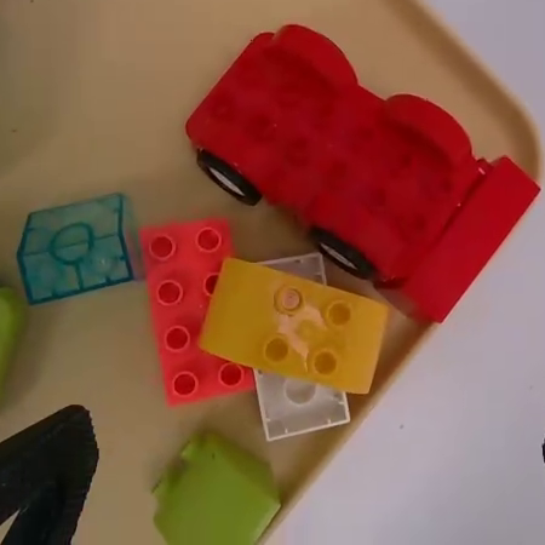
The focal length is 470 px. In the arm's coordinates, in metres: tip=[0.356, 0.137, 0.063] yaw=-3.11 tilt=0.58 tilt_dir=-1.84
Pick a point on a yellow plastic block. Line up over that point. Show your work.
Yellow plastic block: pixel (290, 326)
Where the gripper would land: (288, 384)
Offset right in the image ≈ 0.001 m
Offset up in the image ≈ 0.019 m
Image right, in the arm's axes = (cos(yaw), sin(yaw)) = (cos(-3.11), sin(-3.11)) = (-1.000, -0.032)
Image up, in the arm's axes = (-sin(yaw), cos(yaw)) = (0.032, -1.000)
Move = offset right × image right + offset up × image up = 0.001 × (-1.000, -0.032) + 0.019 × (0.032, -1.000) = (0.000, -0.019) m
New position = tip + move = (0.356, 0.137) + (0.000, -0.019) = (0.356, 0.118) m
Distance to move = √(0.000² + (-0.019)²) = 0.019 m
Already lined up (within 0.02 m)? 0.019 < 0.02, so yes
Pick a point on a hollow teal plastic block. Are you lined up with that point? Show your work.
Hollow teal plastic block: pixel (76, 248)
Where the gripper would land: (288, 384)
Offset right in the image ≈ -0.066 m
Offset up in the image ≈ 0.043 m
Image right, in the arm's axes = (cos(yaw), sin(yaw)) = (cos(-3.11), sin(-3.11)) = (-1.000, -0.032)
Image up, in the arm's axes = (-sin(yaw), cos(yaw)) = (0.032, -1.000)
Move = offset right × image right + offset up × image up = -0.066 × (-1.000, -0.032) + 0.043 × (0.032, -1.000) = (0.067, -0.041) m
New position = tip + move = (0.356, 0.137) + (0.067, -0.041) = (0.423, 0.096) m
Distance to move = √(0.067² + (-0.041)²) = 0.079 m
Lined up (within 0.02 m)? 0.079 ≥ 0.02, so no
